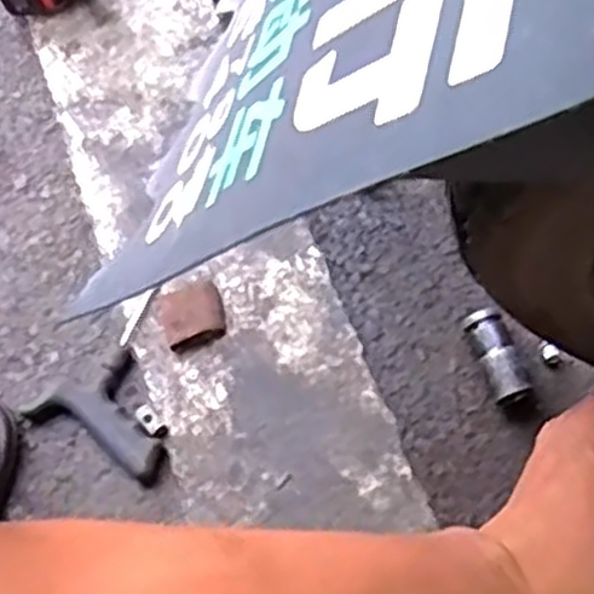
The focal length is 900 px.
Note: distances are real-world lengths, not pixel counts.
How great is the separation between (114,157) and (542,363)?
35.3 centimetres

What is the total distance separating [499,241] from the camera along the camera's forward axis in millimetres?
353

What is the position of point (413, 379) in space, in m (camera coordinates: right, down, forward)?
(0.081, 0.057, 0.626)

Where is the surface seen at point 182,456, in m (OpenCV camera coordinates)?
(-0.077, 0.107, 0.611)

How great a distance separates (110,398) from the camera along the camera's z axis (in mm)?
621

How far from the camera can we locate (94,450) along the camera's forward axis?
62.1 centimetres

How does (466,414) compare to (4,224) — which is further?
(4,224)

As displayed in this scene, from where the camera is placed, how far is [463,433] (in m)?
0.61

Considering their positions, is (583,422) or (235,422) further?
(235,422)

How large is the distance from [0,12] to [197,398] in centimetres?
38.0

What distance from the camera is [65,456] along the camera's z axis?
625 millimetres

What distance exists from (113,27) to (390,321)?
33.6cm

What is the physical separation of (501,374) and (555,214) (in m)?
0.29

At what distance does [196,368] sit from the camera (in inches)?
24.87

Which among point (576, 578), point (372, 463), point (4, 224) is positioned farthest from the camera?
point (4, 224)

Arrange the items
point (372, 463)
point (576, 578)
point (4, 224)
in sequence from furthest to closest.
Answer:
1. point (4, 224)
2. point (372, 463)
3. point (576, 578)

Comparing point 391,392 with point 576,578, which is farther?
point 391,392

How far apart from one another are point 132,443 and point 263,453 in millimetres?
87

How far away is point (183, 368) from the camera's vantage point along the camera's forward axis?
0.63m

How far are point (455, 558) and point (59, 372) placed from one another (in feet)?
1.18

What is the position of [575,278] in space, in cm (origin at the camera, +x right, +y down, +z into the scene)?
(11.7, -0.8, 37.6)

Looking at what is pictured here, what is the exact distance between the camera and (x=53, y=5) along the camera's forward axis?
2.379 ft

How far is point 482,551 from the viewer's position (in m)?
0.38
